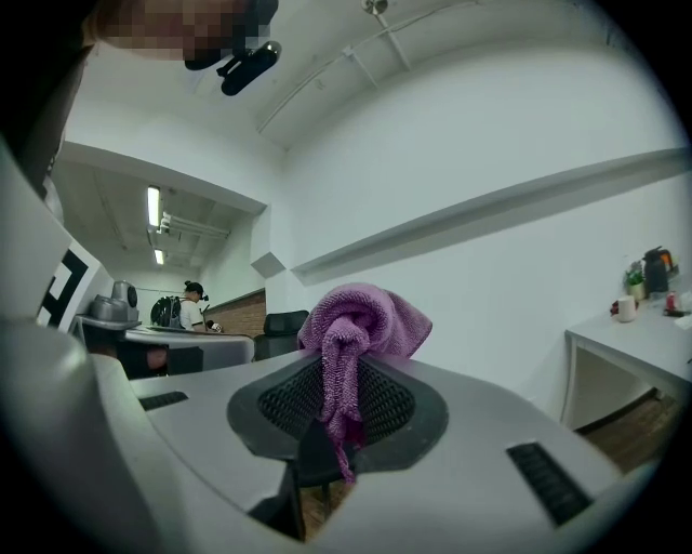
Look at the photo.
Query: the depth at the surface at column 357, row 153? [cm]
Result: 110.1 cm
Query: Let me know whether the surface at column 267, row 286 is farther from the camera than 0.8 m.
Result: yes
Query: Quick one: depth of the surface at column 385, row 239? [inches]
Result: 41.2 in
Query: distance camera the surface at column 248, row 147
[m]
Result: 1.340 m
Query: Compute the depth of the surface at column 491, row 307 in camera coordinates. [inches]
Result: 26.8 in
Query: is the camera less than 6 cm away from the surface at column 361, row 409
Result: no
